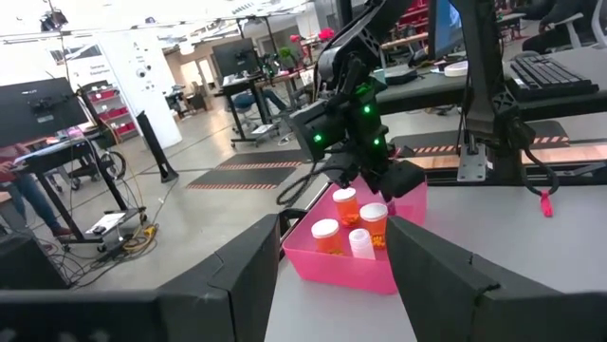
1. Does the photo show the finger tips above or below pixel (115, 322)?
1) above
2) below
1)
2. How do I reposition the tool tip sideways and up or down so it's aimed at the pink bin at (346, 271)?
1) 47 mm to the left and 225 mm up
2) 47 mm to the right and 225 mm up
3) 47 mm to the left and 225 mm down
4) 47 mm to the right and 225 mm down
4)
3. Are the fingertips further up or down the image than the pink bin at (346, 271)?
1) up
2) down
1)
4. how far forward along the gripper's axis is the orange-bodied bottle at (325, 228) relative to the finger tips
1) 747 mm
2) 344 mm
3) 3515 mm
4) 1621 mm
2)
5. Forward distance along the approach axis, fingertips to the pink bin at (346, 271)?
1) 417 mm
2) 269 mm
2)
